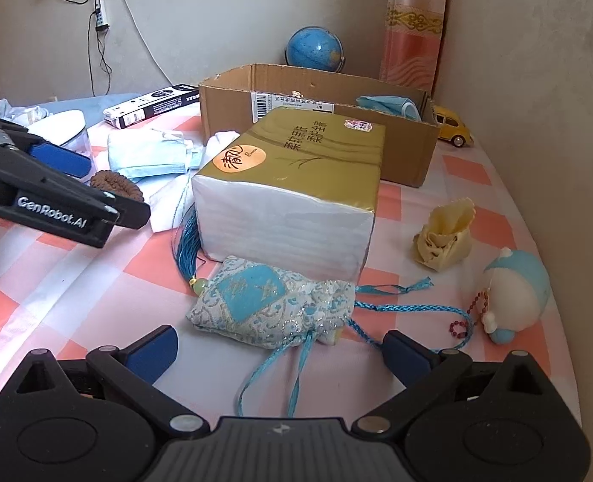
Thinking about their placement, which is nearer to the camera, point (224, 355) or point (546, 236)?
point (224, 355)

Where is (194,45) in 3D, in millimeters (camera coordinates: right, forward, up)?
(-437, 1159, 873)

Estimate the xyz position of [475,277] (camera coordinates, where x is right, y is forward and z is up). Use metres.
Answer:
(0.123, 0.194, -0.024)

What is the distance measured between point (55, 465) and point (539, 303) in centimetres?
20.4

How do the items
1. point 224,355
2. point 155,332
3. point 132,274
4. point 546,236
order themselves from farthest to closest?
1. point 546,236
2. point 132,274
3. point 224,355
4. point 155,332

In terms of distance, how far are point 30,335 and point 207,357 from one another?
0.374 feet

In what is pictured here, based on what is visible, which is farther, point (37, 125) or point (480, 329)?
point (37, 125)

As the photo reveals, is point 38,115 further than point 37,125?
Yes

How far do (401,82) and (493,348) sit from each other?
0.790 metres

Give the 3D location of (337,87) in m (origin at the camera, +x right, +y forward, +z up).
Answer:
(0.051, 0.357, 0.189)

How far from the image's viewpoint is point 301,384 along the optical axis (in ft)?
0.442

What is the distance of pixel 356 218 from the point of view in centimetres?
14.6

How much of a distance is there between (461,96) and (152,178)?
577 mm

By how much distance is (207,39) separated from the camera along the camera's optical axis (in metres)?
1.137

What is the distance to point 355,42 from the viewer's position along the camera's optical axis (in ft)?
3.443

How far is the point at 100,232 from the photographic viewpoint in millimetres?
126

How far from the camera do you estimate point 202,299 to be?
15.0 centimetres

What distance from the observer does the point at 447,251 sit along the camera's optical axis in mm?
183

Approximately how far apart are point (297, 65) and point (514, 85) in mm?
846

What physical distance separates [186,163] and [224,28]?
3.927 ft

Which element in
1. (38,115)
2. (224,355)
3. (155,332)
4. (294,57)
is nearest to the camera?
(155,332)

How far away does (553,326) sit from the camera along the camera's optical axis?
0.163 m

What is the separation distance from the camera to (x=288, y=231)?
160mm
